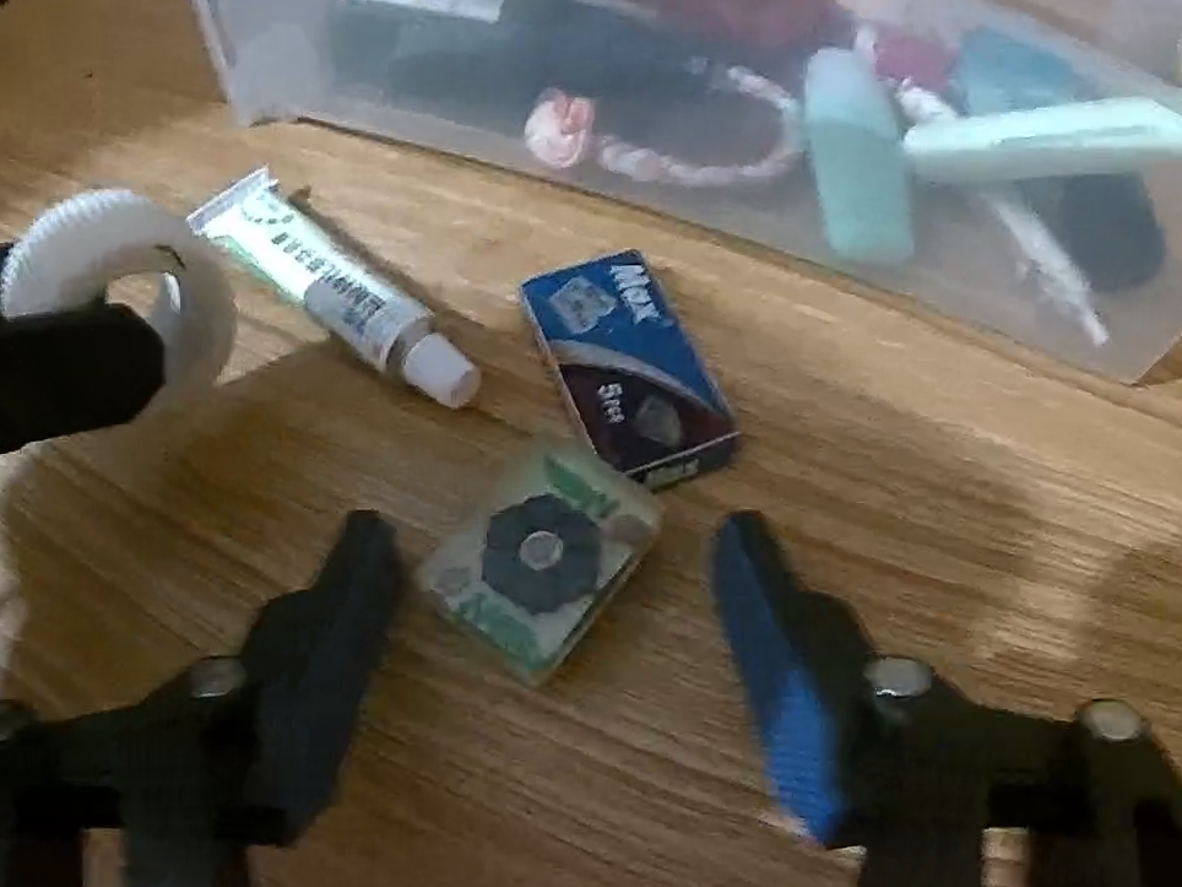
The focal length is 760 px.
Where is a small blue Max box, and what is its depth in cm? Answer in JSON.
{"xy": [640, 391], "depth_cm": 13.8}
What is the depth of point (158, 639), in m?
0.117
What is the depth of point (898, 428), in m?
0.140
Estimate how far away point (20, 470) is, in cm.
13.7
